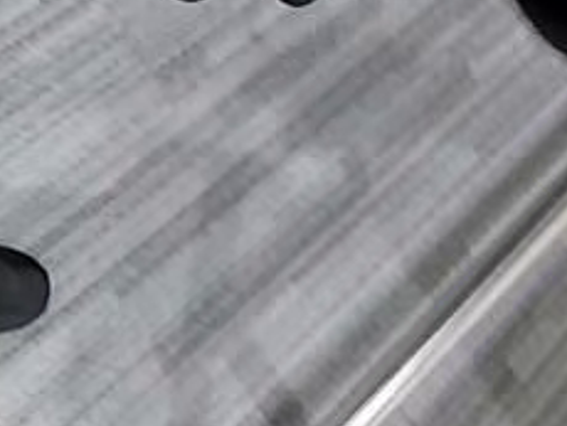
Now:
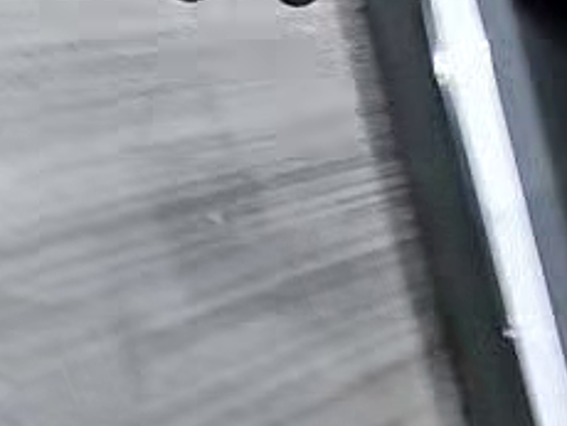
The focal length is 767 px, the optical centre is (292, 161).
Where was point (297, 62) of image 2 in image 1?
out of view
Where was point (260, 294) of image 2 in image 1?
out of view
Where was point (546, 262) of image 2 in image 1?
out of view
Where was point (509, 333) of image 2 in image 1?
out of view
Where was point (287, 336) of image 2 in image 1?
out of view
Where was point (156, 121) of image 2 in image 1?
out of view
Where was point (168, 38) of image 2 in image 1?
out of view
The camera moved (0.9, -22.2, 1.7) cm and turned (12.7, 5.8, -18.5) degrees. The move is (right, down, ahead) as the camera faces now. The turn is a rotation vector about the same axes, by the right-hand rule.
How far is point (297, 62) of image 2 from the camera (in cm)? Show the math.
Same point in image 1: out of view, so can't triangulate
Depth by eye: about 76.3 cm
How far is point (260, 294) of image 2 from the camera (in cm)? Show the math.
Same point in image 1: out of view, so can't triangulate
Depth by eye: about 71.1 cm
